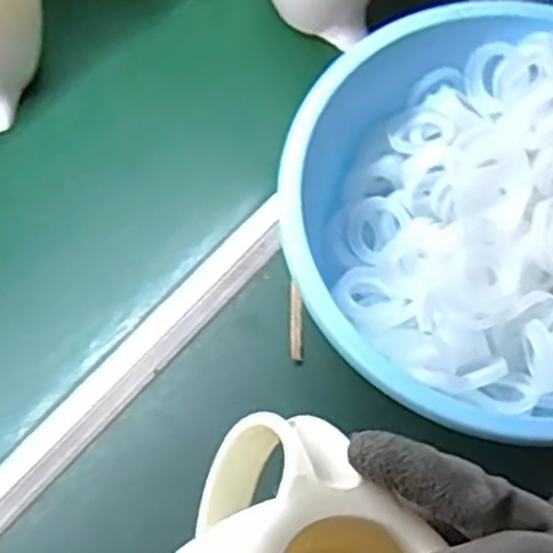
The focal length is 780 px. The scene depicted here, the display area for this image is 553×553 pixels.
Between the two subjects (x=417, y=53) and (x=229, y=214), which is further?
(x=229, y=214)

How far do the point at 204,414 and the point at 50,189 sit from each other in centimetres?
33.4

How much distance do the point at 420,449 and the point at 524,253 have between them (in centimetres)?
39.5

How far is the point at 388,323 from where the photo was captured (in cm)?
65.3

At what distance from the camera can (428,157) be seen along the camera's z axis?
27.17 inches

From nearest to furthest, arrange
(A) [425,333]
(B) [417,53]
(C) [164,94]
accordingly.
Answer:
(A) [425,333]
(B) [417,53]
(C) [164,94]

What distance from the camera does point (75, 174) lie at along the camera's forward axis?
0.861 m

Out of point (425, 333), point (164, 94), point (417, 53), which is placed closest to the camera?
point (425, 333)

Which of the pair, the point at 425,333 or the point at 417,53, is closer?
the point at 425,333

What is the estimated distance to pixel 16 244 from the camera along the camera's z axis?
2.782 feet

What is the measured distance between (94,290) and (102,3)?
299 mm

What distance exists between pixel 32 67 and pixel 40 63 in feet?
0.095

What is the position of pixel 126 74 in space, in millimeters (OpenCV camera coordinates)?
(-157, -208, 854)

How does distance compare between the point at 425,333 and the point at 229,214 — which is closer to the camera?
the point at 425,333

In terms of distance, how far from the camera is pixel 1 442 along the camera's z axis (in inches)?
31.48

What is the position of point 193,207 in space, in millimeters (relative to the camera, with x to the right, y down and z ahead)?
(-92, -74, 891)

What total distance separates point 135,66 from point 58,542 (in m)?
0.495

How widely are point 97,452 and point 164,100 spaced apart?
399mm

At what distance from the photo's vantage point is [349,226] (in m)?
0.713

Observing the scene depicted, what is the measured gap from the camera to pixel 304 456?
0.274 metres

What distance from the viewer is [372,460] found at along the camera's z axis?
265 mm

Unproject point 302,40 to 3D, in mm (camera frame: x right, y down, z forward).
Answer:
(28, -244, 858)

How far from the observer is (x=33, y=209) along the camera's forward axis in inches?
33.56
